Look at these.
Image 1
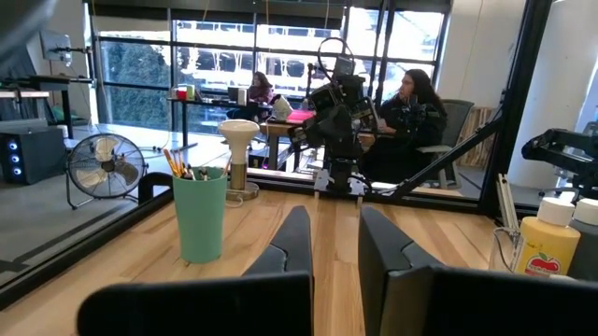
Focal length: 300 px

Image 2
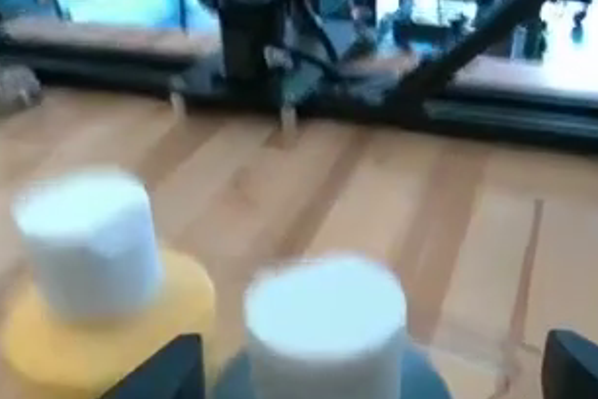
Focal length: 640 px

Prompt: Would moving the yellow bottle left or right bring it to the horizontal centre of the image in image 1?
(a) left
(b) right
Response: (a)

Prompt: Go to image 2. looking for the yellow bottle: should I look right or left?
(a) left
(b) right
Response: (a)

